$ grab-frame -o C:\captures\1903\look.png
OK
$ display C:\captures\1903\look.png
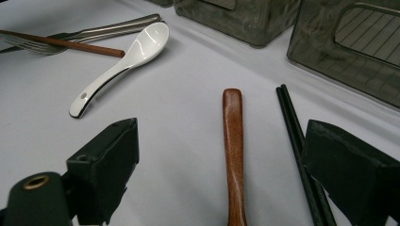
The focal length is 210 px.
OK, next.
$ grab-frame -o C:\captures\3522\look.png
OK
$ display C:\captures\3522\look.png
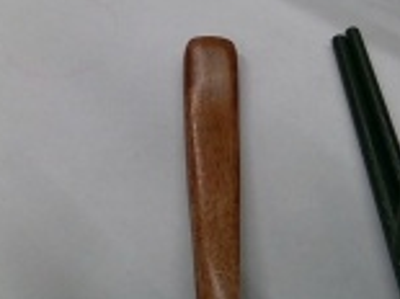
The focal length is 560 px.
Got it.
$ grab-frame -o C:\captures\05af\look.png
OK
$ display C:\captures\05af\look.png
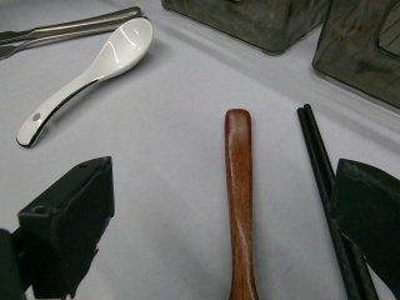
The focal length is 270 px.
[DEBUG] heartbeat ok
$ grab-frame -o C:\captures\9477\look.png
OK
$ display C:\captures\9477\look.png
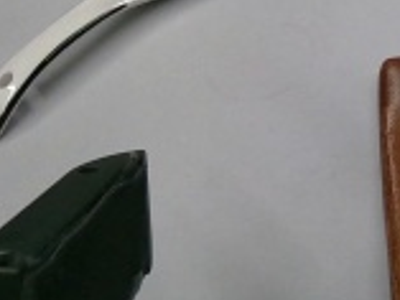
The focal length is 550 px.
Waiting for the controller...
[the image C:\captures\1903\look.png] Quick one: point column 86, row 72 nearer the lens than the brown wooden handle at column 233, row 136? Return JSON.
{"result": false}
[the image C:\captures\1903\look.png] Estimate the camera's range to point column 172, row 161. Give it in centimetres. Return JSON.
{"result_cm": 14.4}
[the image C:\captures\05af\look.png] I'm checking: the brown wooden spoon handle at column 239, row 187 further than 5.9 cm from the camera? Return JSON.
{"result": true}
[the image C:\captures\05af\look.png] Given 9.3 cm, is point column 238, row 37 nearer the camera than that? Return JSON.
{"result": false}
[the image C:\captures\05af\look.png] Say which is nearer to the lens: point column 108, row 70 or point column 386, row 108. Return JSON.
{"result": "point column 386, row 108"}
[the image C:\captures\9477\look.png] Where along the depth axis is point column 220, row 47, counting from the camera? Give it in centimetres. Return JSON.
{"result_cm": 19.9}
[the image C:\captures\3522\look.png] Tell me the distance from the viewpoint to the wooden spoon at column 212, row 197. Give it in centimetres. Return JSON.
{"result_cm": 14.0}
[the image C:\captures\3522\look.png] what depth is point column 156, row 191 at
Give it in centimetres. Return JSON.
{"result_cm": 14.7}
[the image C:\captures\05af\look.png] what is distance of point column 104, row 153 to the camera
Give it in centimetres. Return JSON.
{"result_cm": 16.6}
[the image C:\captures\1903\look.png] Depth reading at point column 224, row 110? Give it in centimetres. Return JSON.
{"result_cm": 16.2}
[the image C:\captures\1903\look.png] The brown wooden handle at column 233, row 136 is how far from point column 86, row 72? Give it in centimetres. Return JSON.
{"result_cm": 18.2}
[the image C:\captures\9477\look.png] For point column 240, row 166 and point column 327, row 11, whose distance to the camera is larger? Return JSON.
{"result": "point column 327, row 11"}
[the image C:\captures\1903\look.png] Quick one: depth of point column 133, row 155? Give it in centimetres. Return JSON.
{"result_cm": 8.3}
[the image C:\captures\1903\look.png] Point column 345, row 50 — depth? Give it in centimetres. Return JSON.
{"result_cm": 15.3}
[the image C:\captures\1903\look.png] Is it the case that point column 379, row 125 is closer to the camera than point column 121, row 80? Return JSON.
{"result": true}
